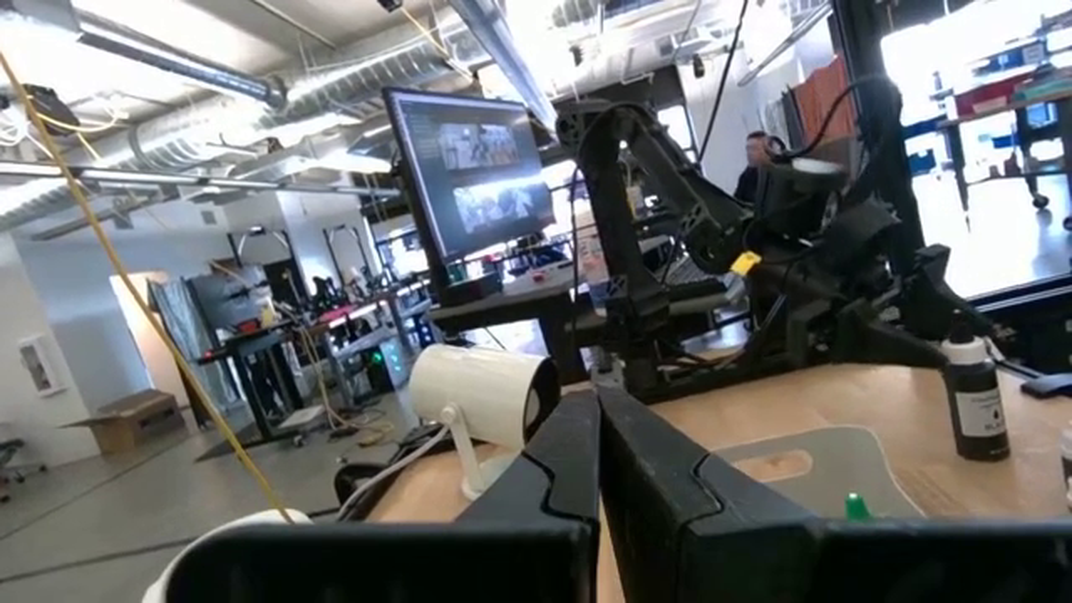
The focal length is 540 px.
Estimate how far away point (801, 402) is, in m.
0.638
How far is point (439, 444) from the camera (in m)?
0.816
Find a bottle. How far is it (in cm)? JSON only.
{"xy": [968, 374], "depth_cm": 43.1}
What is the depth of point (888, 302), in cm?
47.0
